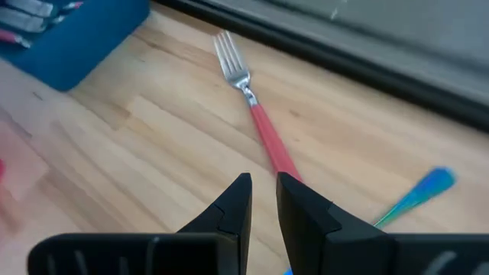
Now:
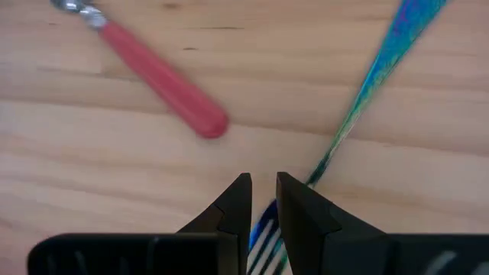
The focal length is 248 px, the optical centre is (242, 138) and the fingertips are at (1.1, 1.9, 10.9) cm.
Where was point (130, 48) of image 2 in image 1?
[265, 123]
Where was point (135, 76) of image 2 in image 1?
[257, 137]
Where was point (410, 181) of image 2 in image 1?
out of view
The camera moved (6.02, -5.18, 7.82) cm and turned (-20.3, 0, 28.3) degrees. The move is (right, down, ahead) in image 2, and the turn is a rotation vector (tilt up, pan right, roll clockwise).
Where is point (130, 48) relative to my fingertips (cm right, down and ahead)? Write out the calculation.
Match in image 1: (265, 123)
Lens distortion: small
Without the rotation = (265, 123) rotated by (20.3, 0, -28.3) degrees = (234, 22)
Parallax in x = 234 - 130 = 104 px
Pixels from centre = 234 - 242 = -8 px
Depth = (focal length × move right - pixels from centre × move ahead) / parallax = (248 × 6.02 - (-8) × 7.82) / 104 = (1492.96 - (-62.56)) / 104 = 1555.52 / 104 = 15.0 cm
Right of the camera = (x - centre x) × depth / focal length = (130 - 242) × 15.0 / 248 = -6.8 cm
Down from the camera = (y - centre y) × depth / focal length = (48 - 138) × 15.0 / 248 = -5.4 cm
Offset = (right, down, depth) - fingertips = (-6.8, -5.4, 15.0) - (1.1, 1.9, 10.9) = (-7.9, -7.3, 4.1) cm
Would the fingertips close on that exact spot? no
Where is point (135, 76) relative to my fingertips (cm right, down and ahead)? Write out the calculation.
Match in image 1: (257, 137)
Lens distortion: small
Without the rotation = (257, 137) rotated by (20.3, 0, -28.3) degrees = (233, 41)
Parallax in x = 233 - 135 = 98 px
Pixels from centre = 233 - 242 = -9 px
Depth = (focal length × move right - pixels from centre × move ahead) / parallax = (248 × 6.02 - (-9) × 7.82) / 98 = (1492.96 - (-70.38)) / 98 = 1563.34 / 98 = 16.0 cm
Right of the camera = (x - centre x) × depth / focal length = (135 - 242) × 16.0 / 248 = -6.9 cm
Down from the camera = (y - centre y) × depth / focal length = (76 - 138) × 16.0 / 248 = -4.0 cm
Offset = (right, down, depth) - fingertips = (-6.9, -4.0, 16.0) - (1.1, 1.9, 10.9) = (-8.0, -5.9, 5.1) cm
Would the fingertips close on that exact spot? no
